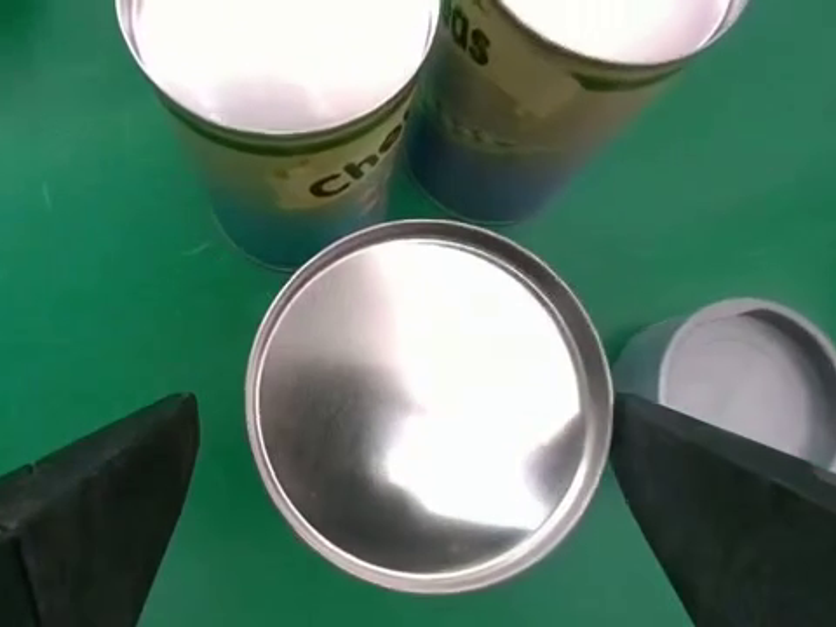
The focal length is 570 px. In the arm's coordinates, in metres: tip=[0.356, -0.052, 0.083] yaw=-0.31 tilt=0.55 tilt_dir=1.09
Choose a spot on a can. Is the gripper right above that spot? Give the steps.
Can: pixel (284, 75)
Going straight down, the gripper lands at: (405, 417)
Offset right in the image: about -0.025 m
Offset up in the image: about 0.064 m
Image right, in the arm's axes = (cos(yaw), sin(yaw)) = (cos(-0.31), sin(-0.31)) = (0.952, -0.305)
Image up, in the arm's axes = (-sin(yaw), cos(yaw)) = (0.305, 0.952)
Move = offset right * image right + offset up * image up = -0.025 * (0.952, -0.305) + 0.064 * (0.305, 0.952) = (-0.004, 0.069) m
Target = tip + move = (0.356, -0.052) + (-0.004, 0.069) = (0.352, 0.017) m
Distance to move = sqrt((-0.004)^2 + 0.069^2) = 0.069 m
Lined up (within 0.02 m)? 0.069 >= 0.02, so no
